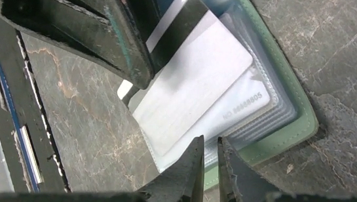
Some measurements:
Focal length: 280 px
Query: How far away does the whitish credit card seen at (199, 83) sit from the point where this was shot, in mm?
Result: 153 millimeters
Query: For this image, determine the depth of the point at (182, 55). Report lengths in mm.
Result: 159 millimeters
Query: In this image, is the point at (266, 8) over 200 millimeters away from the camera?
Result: No
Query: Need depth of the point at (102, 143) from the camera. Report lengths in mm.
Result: 253 millimeters
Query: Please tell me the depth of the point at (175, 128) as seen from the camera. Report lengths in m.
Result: 0.167 meters
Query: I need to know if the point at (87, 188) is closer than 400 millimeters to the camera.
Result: Yes
